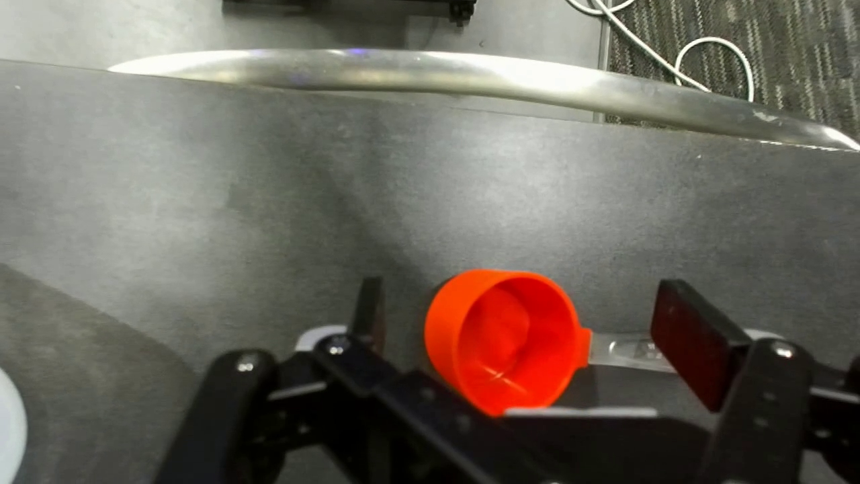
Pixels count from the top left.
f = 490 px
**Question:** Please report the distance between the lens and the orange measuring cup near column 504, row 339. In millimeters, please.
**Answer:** 213 millimeters

